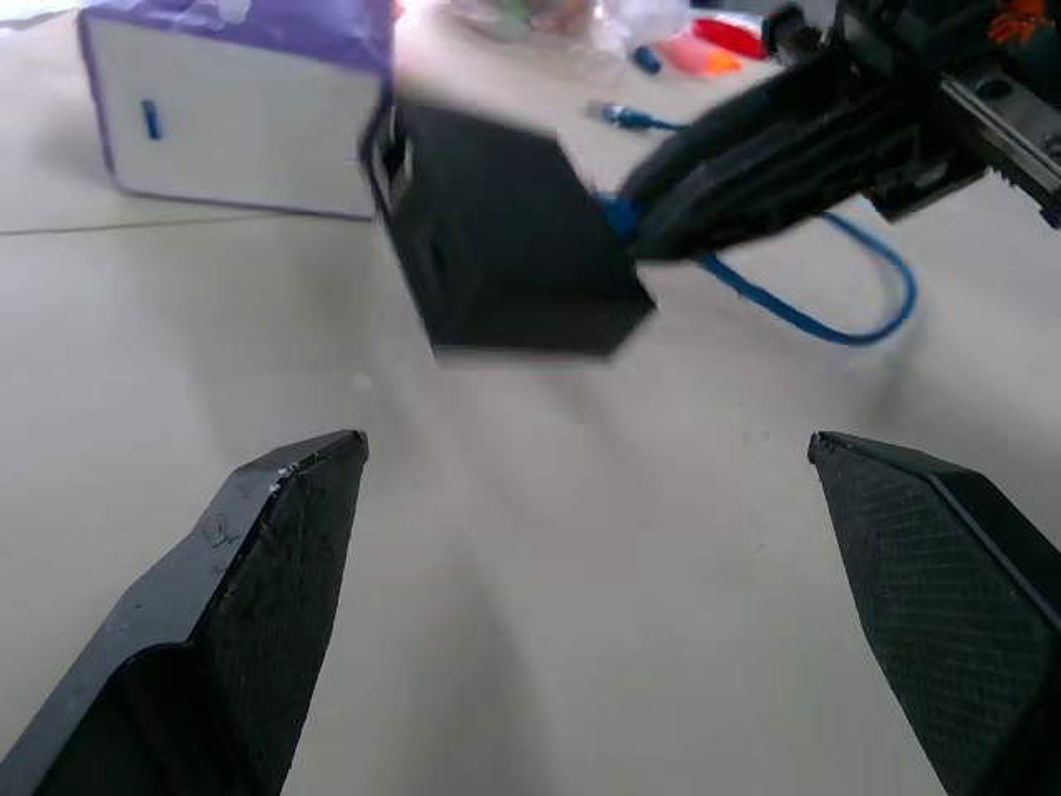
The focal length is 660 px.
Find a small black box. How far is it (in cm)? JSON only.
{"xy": [509, 252], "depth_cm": 12.4}
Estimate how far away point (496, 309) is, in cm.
12.3
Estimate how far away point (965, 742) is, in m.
0.066
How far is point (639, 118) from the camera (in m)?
0.387
